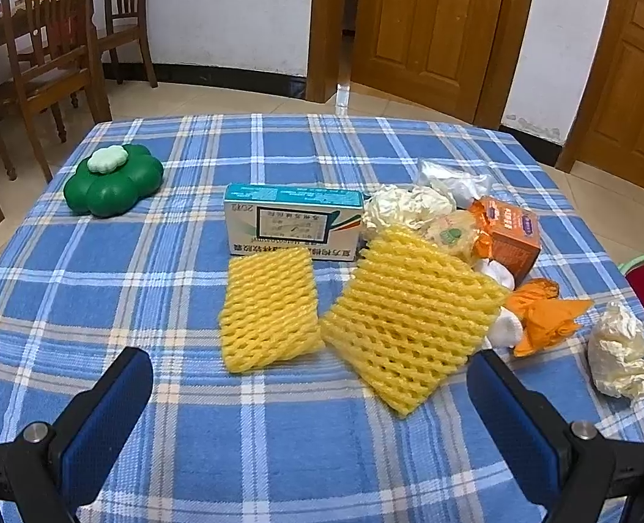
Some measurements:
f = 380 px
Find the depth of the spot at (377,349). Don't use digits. twenty centimetres
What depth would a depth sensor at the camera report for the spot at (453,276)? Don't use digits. eighteen centimetres
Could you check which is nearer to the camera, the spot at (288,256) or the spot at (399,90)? the spot at (288,256)
